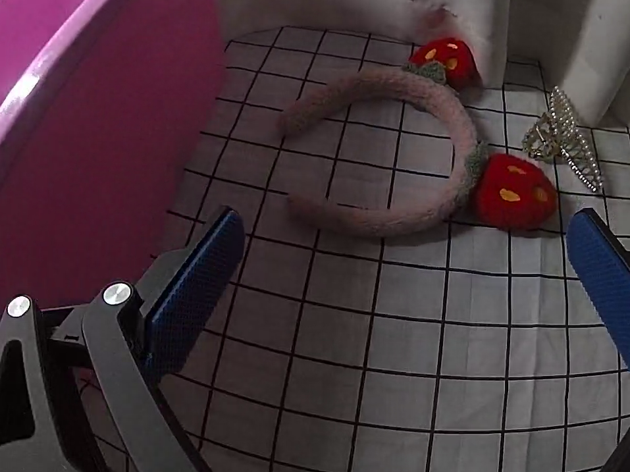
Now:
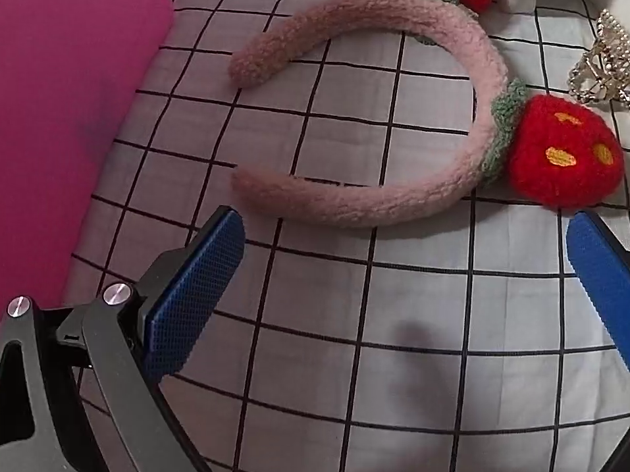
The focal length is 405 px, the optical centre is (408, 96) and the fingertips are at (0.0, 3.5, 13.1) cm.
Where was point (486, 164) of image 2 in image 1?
[460, 198]
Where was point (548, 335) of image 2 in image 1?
[499, 315]
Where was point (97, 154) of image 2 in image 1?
[173, 180]
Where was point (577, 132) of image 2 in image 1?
[522, 179]
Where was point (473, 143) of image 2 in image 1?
[451, 184]
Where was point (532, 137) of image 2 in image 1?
[491, 182]
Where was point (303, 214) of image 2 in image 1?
[337, 226]
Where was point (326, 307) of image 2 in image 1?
[350, 290]
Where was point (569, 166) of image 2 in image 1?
[515, 202]
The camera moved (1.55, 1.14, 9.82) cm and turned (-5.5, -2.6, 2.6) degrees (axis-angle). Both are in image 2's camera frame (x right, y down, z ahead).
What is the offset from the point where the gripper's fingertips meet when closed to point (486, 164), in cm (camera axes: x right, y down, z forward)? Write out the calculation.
In image 1: (460, 198)
Lens distortion: small
Without the rotation = (460, 198) rotated by (5.5, 2.6, -2.6) degrees = (481, 155)
Parallax in y = 155 - 164 = -9 px, too small to triangulate
Depth ~ 17.7 cm
Right of the camera = (x - centre x) * depth / focal length = (486 - 408) * 17.7 / 405 = 3.4 cm
Down from the camera = (y - centre y) * depth / focal length = (164 - 96) * 17.7 / 405 = 3.0 cm
Offset = (right, down, depth) - fingertips = (3.4, 3.0, 17.7) - (0.0, 3.5, 13.1) = (3.4, -0.5, 4.6) cm
Between the fingers? no
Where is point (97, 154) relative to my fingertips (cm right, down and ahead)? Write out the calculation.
In image 1: (173, 180)
Lens distortion: too large to triangulate
Depth ~ 18.2 cm
Right of the camera ~ -18.1 cm
Down from the camera ~ 3.4 cm
Offset = (right, down, depth) - fingertips = (-18.1, 3.4, 18.2) - (0.0, 3.5, 13.1) = (-18.1, -0.1, 5.1) cm
Between the fingers? no
